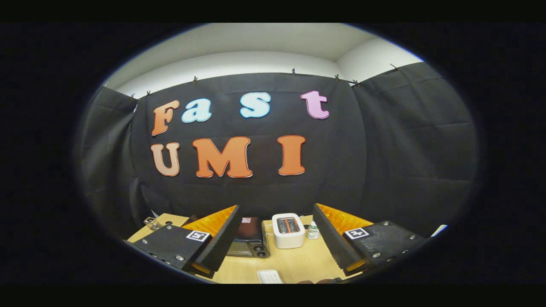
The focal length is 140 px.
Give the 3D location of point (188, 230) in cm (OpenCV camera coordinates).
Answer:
(-6.2, 5.8, 7.1)

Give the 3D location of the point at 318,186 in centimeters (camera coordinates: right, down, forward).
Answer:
(27.4, 20.0, 86.2)

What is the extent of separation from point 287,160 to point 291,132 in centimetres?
19.2

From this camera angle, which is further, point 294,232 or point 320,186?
point 320,186

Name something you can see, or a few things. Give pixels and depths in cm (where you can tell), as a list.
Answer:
- square black-and-white marker [356,233]: 6.8 cm
- table [294,264]
- bottle [313,230]: 54.5 cm
- toaster [288,230]: 50.8 cm

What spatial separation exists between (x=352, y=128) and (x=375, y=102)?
1.026 ft

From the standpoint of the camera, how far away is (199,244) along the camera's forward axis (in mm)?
58

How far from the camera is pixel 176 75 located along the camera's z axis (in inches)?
32.75

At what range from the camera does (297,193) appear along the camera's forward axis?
852 mm

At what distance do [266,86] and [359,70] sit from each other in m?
0.917

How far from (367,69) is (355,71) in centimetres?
14.1

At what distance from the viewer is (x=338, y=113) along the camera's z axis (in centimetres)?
87.0

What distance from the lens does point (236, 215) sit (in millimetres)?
129

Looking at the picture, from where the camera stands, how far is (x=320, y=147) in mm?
854

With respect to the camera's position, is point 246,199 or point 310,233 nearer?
point 310,233

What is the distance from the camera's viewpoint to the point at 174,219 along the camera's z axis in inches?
28.87

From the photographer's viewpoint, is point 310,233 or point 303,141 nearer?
point 310,233

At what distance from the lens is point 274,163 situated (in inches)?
32.74
